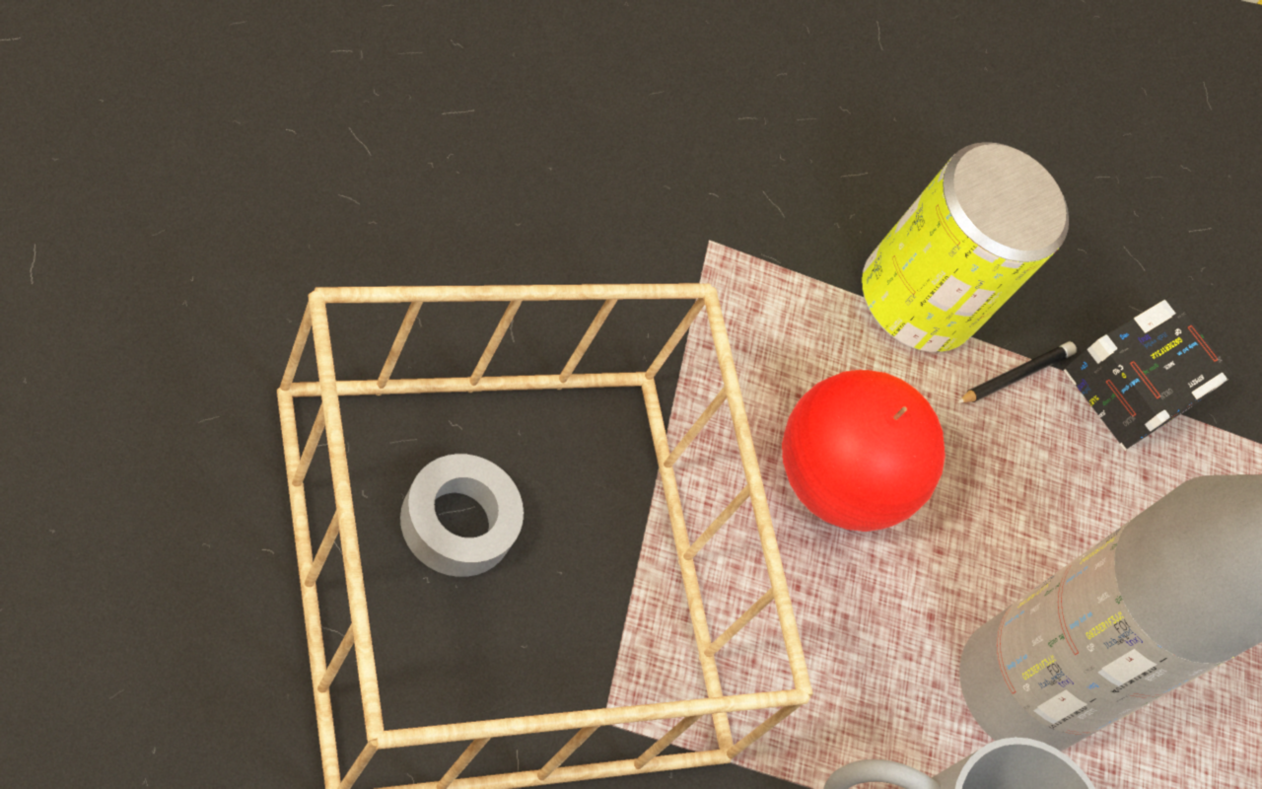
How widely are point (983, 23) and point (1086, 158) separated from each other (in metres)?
0.112

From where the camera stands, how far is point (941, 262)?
95.7 cm

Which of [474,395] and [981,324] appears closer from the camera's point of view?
[474,395]

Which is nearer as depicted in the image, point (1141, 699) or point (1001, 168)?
point (1141, 699)

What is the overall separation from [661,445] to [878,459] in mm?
115

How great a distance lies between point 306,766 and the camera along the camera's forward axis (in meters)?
0.809

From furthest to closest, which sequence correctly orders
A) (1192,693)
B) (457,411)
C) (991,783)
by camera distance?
(1192,693), (457,411), (991,783)

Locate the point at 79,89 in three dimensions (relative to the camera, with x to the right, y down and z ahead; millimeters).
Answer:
(-285, -158, 929)

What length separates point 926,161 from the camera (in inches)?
43.08

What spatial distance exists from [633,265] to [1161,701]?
0.370 meters

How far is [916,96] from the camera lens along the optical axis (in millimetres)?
1116

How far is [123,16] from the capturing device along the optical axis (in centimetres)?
95.8

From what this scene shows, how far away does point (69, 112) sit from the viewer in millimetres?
921

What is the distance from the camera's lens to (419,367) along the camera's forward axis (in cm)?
91.9

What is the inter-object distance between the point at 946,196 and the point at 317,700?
410mm

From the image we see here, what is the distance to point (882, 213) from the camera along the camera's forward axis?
106.4 centimetres

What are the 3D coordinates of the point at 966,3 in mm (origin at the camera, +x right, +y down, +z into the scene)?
(218, -254, 1168)

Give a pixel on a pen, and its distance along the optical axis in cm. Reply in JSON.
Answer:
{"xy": [1018, 373], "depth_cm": 103.0}
